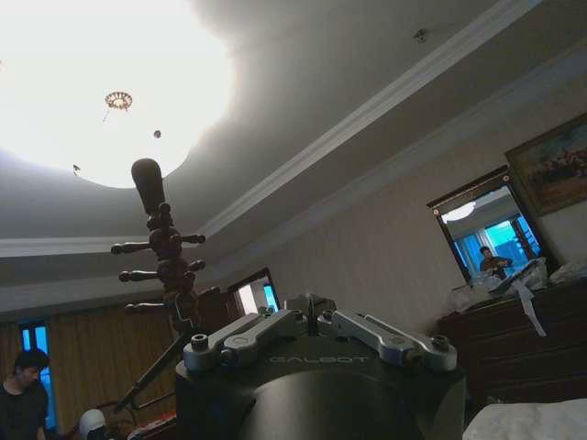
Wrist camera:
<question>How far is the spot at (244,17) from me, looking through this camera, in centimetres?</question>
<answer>173.3</answer>
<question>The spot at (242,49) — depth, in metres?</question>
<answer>1.917</answer>
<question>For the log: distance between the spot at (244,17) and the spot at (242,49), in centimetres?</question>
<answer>19.9</answer>
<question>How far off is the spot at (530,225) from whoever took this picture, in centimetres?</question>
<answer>298.7</answer>
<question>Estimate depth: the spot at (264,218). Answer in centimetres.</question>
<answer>427.1</answer>
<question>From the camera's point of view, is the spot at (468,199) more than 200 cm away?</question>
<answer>Yes.</answer>
